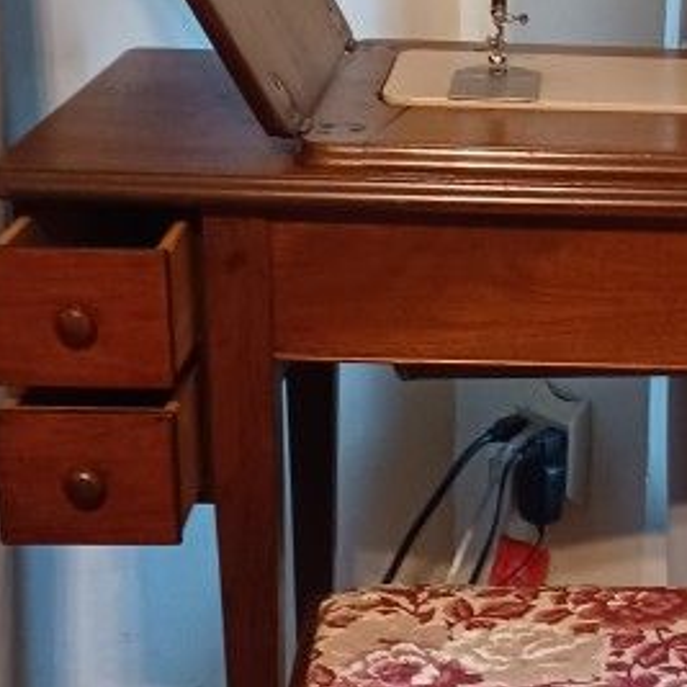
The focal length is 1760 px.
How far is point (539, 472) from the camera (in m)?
1.81
